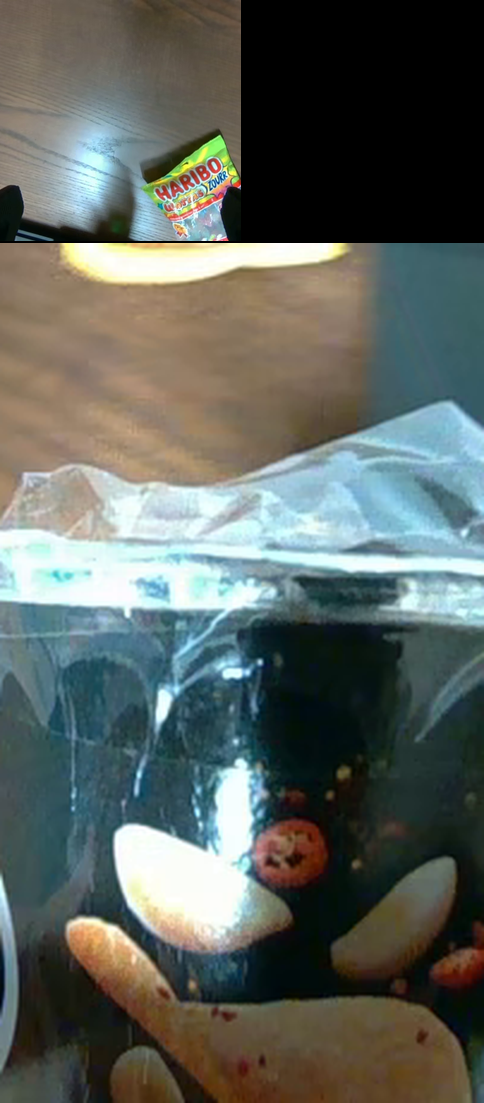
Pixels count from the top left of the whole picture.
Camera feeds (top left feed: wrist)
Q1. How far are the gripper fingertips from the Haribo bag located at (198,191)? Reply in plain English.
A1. Measured from the fingertips, the Haribo bag located at (198,191) is 26.7 centimeters away.

